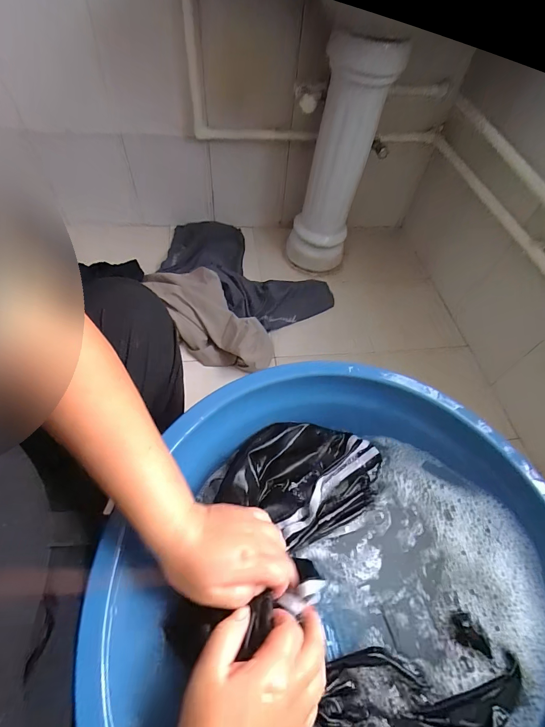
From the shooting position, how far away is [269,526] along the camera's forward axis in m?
0.336

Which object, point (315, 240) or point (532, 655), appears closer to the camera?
point (532, 655)

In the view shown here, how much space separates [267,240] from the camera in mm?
1335

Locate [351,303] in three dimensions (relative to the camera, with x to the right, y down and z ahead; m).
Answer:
(0.253, -0.190, 1.113)

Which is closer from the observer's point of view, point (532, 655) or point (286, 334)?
point (532, 655)

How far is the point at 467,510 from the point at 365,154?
0.870m

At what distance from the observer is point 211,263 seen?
1147mm

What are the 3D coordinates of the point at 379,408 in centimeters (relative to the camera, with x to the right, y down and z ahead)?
(15.0, 6.3, 48.6)

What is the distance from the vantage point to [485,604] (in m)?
0.378

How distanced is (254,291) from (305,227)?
306 millimetres

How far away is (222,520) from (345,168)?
0.936 metres

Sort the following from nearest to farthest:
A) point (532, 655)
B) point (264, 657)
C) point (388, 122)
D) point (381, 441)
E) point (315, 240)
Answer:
point (264, 657)
point (532, 655)
point (381, 441)
point (388, 122)
point (315, 240)

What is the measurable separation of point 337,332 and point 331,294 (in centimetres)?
14.1

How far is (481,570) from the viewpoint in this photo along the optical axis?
395mm

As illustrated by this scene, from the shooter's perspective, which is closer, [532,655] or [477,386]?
[532,655]

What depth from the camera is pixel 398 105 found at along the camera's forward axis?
0.923 metres

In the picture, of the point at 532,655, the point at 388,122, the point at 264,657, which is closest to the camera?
the point at 264,657

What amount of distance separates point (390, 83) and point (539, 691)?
1.082 meters

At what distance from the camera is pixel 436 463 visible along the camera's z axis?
476 mm

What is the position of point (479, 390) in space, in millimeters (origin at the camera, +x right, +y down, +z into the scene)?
(603, 79, 1016)

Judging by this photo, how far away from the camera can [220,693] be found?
0.238 meters

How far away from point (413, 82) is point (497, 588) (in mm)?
1096

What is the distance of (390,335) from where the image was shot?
3.533 ft
